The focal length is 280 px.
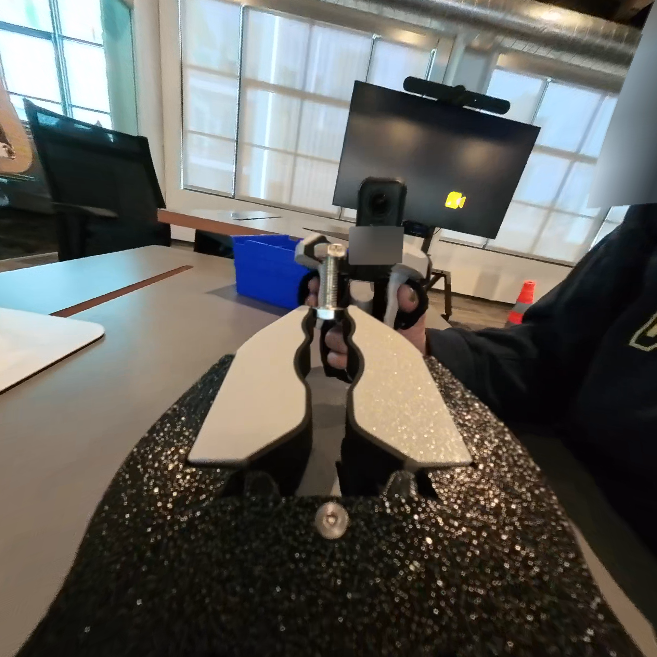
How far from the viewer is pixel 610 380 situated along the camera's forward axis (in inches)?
8.84

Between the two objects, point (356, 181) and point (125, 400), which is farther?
point (356, 181)

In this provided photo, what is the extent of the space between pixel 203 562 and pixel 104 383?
0.265 meters

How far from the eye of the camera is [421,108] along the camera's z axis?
2.367m

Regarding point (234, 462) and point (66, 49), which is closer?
point (234, 462)

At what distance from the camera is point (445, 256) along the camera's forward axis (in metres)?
4.071

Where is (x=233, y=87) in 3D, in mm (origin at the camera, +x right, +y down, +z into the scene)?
(-1193, -3012, 3449)

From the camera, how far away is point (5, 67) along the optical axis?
10.919 feet

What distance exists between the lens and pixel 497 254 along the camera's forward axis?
158.22 inches

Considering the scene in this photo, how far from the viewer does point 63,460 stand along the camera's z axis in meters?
0.173

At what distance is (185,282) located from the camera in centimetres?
52.8

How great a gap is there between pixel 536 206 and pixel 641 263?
4.715 metres

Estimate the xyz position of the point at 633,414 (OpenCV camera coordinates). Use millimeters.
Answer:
(218, 62, 197)

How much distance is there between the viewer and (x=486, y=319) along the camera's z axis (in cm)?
341.4

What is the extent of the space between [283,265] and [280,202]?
154.62 inches

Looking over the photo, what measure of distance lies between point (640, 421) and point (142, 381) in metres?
0.391

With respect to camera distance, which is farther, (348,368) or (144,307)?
(144,307)

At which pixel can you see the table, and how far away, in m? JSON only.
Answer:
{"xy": [106, 355], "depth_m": 0.277}
